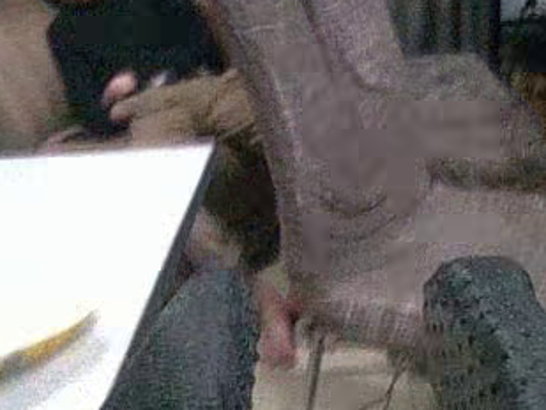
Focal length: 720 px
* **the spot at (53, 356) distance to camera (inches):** 13.6
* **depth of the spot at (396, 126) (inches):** 42.5
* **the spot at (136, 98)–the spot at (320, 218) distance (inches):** 31.2
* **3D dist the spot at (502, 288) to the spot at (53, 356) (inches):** 11.7
